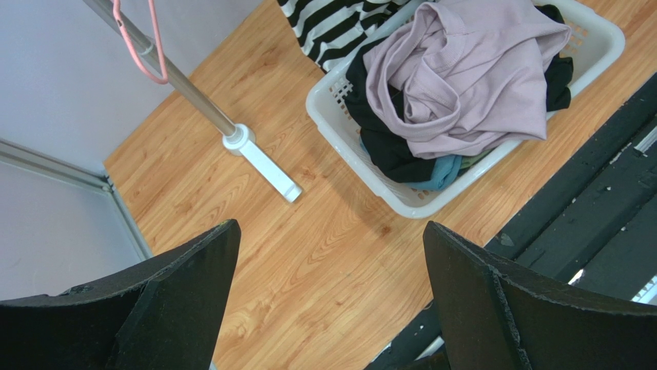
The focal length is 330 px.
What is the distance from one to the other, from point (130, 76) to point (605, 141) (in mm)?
859

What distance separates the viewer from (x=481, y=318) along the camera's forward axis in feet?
0.299

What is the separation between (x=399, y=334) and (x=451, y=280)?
0.396m

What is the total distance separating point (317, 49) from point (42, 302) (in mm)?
557

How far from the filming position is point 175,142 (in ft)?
2.353

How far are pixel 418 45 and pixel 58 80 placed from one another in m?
0.653

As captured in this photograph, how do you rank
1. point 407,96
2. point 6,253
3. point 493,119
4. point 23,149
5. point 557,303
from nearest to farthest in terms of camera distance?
point 557,303
point 493,119
point 407,96
point 6,253
point 23,149

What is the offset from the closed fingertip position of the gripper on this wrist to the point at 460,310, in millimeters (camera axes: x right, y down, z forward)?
(41, 20, -43)

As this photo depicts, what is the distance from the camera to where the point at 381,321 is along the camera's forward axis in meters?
0.475

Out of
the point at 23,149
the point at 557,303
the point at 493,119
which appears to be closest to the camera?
the point at 557,303

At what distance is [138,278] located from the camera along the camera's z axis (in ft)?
0.269

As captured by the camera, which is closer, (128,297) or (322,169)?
(128,297)

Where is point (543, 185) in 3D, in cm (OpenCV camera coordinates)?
(29.6, -0.3, 46.5)

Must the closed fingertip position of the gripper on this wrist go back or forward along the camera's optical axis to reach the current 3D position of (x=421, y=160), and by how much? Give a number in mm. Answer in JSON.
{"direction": "forward", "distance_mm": 285}

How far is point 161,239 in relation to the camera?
64.5 centimetres

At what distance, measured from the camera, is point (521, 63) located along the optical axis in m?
0.374

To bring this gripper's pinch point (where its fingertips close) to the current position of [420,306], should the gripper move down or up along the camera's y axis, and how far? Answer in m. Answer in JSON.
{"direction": "down", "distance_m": 0.147}

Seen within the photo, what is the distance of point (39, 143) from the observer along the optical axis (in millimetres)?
664

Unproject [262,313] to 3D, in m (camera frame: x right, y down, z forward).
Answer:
(-0.114, 0.202, 0.534)

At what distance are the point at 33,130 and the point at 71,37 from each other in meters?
0.202

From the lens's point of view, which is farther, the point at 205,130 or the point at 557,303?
the point at 205,130

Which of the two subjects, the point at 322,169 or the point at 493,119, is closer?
the point at 493,119

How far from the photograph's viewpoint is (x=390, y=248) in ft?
1.650

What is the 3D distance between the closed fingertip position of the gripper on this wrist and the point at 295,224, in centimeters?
42.3

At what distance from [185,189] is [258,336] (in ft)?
1.072

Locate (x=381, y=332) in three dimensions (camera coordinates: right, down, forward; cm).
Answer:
(6.9, 20.4, 47.0)

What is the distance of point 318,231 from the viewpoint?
0.549 meters
